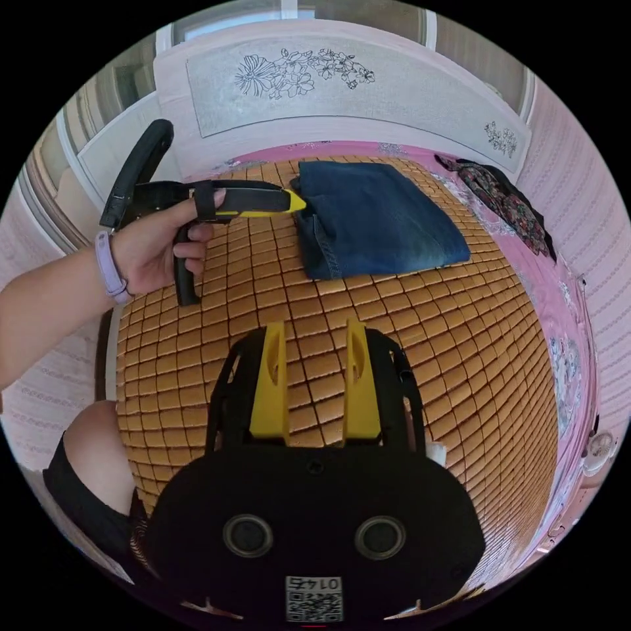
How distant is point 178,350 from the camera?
0.672ft

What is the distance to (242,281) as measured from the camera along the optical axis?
248mm

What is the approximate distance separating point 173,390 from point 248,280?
0.181 meters

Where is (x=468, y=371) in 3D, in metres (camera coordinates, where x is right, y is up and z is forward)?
(0.209, -0.067, 0.199)

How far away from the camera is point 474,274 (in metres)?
0.269

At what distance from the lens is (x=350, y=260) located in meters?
0.233

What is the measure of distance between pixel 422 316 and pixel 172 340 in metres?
0.349

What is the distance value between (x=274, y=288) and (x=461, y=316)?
28.3 centimetres

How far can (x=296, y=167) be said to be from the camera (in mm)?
410

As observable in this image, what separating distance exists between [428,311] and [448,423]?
0.153 metres

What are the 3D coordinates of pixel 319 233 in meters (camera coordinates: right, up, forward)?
(0.002, 0.127, 0.244)

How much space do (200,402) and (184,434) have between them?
49 mm

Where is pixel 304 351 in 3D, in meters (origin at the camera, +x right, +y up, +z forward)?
(-0.015, -0.034, 0.210)

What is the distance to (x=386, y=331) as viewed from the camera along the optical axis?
0.223 metres

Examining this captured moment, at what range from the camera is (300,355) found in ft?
0.688

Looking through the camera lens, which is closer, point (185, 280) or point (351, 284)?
point (185, 280)

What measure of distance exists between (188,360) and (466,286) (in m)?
0.442

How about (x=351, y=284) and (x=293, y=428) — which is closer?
(x=293, y=428)

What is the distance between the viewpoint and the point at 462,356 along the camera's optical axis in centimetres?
20.7

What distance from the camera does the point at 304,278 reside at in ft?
0.819
